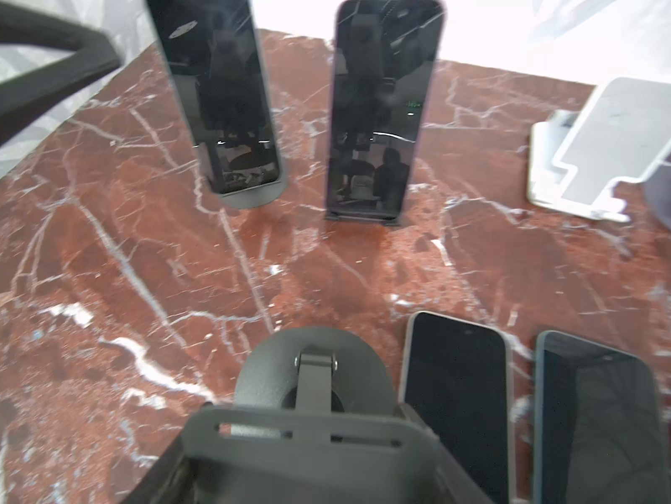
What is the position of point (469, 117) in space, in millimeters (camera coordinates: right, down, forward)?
(156, -149, 360)

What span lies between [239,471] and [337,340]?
92mm

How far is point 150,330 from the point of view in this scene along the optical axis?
0.753ft

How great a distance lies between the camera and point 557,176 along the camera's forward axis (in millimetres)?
287

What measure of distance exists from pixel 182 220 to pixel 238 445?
0.269 metres

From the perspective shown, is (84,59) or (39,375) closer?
(84,59)

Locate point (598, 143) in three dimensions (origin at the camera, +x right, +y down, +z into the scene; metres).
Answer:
(0.211, -0.082, 0.261)

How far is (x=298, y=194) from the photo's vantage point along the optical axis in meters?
0.302

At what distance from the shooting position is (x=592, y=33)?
0.387 metres

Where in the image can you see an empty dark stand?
[310,374]

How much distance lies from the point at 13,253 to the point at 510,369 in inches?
18.53

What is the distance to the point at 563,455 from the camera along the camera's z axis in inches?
7.92

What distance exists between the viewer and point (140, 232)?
27.4 centimetres

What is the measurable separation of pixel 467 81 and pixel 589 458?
1.249 feet

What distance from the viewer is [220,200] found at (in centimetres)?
29.5

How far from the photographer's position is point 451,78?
15.54 inches

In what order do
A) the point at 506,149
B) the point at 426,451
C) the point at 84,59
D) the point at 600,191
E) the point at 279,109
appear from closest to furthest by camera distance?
the point at 426,451 < the point at 84,59 < the point at 600,191 < the point at 506,149 < the point at 279,109
